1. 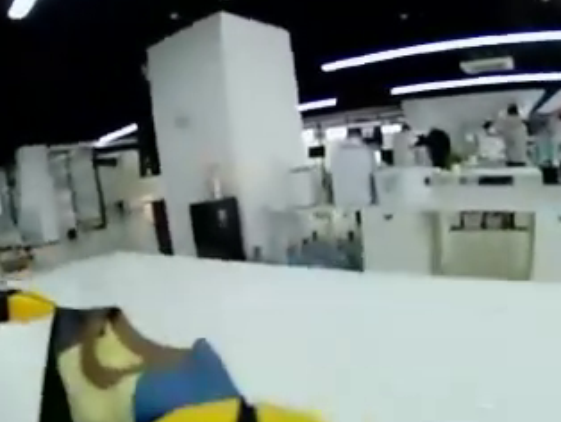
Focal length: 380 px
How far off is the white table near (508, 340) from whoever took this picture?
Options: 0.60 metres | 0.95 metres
0.60 metres
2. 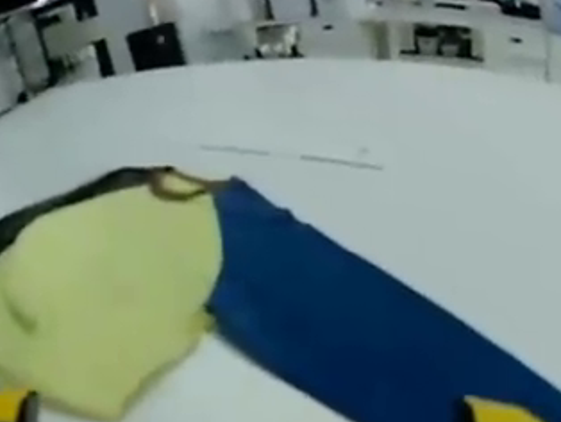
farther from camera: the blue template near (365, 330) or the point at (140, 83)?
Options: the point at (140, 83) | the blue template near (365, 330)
the point at (140, 83)
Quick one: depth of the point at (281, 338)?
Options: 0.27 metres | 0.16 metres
0.27 metres
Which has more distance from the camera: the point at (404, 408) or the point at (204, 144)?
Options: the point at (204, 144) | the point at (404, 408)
the point at (204, 144)
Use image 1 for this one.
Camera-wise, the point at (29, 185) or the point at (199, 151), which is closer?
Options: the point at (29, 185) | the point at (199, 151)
the point at (199, 151)
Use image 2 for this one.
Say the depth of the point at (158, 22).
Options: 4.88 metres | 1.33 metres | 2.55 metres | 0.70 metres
2.55 metres
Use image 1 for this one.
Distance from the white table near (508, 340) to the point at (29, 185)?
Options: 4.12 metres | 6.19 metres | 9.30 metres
6.19 metres
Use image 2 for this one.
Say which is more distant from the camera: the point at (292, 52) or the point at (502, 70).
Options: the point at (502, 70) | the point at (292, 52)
the point at (292, 52)
